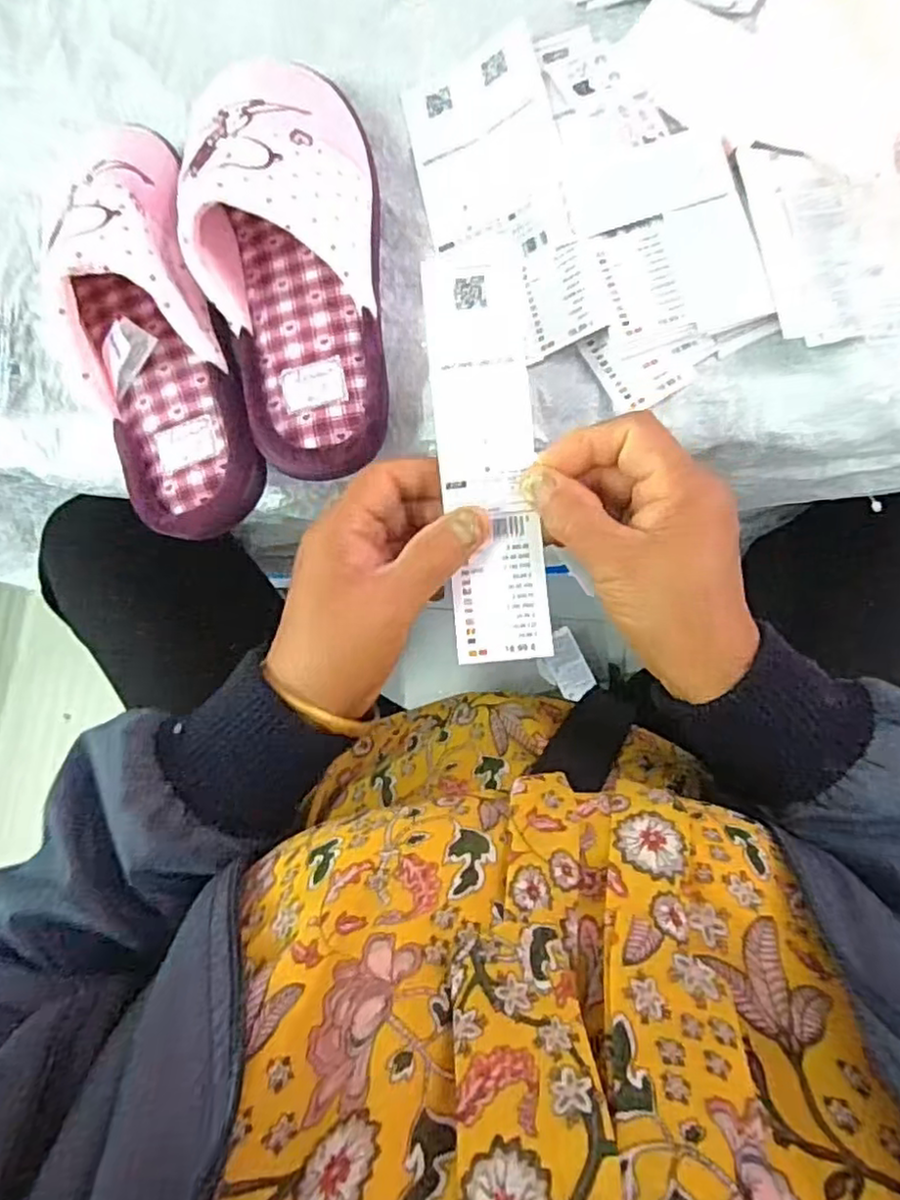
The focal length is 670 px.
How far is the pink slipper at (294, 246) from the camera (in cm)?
35.7
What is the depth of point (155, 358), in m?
0.326
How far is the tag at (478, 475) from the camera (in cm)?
31.6
